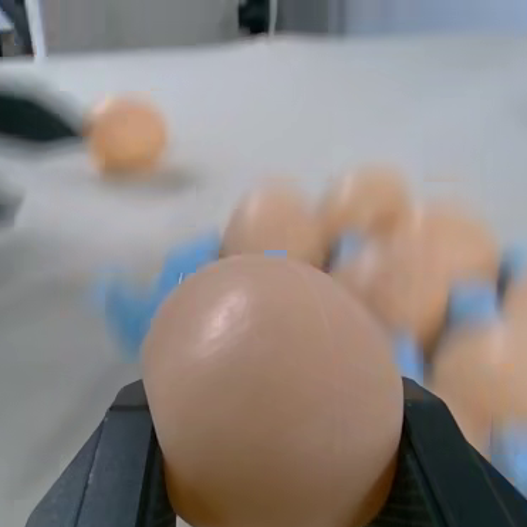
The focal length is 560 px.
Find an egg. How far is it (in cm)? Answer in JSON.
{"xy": [274, 382], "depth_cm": 6.6}
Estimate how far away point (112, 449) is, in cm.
7.0
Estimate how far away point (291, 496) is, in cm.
6.7
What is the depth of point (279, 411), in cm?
6.6
